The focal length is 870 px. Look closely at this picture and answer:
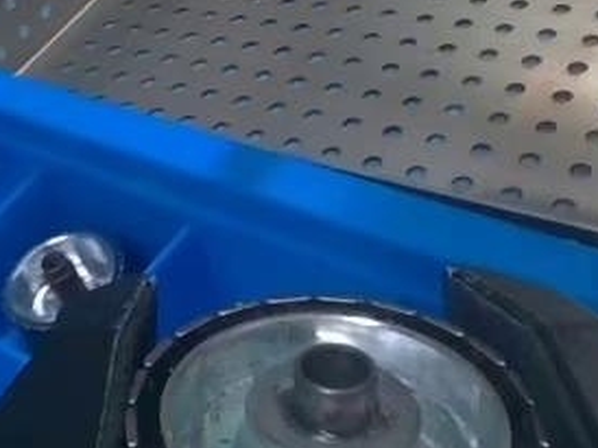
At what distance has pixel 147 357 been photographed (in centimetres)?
8.4

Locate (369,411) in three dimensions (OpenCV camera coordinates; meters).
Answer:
(0.006, 0.017, 0.077)

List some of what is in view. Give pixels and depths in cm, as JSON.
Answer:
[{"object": "ribbed metal roller", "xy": [335, 440], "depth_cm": 7.5}]

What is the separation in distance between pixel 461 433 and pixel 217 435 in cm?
2.2

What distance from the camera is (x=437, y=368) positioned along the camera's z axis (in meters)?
0.086

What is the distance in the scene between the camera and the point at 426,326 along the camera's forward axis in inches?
3.56

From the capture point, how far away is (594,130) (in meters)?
0.272

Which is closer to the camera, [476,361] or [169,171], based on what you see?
[476,361]

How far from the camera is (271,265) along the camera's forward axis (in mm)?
201

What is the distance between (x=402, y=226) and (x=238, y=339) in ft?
0.294

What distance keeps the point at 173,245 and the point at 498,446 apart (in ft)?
0.453

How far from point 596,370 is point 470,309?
2.1 cm

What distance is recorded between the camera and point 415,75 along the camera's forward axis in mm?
305

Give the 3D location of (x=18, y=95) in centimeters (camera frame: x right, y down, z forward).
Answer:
(-7.9, -3.6, 23.6)

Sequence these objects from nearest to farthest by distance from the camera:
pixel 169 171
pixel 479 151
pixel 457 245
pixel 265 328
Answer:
pixel 265 328
pixel 457 245
pixel 169 171
pixel 479 151

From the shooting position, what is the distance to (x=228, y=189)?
192 mm

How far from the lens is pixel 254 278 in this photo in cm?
20.8

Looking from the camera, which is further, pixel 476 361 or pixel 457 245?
pixel 457 245
